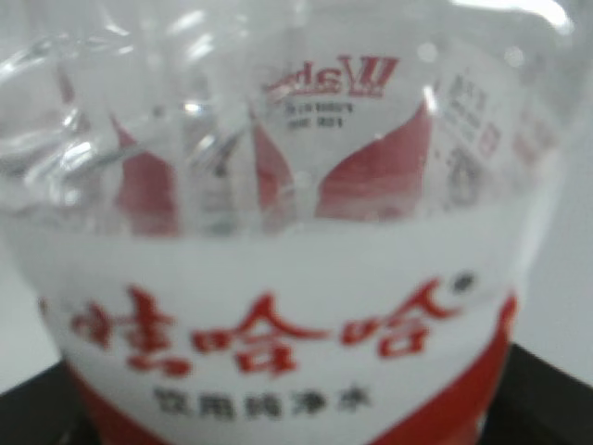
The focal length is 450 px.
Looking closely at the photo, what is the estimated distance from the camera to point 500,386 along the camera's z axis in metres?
0.067

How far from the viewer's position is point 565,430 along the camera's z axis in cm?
5.6

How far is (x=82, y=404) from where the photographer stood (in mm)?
65

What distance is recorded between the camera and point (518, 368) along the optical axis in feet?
0.238

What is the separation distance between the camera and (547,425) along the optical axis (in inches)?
2.26

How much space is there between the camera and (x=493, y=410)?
0.208 ft

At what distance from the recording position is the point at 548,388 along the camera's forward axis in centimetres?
6.7

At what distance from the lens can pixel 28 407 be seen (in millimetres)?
65
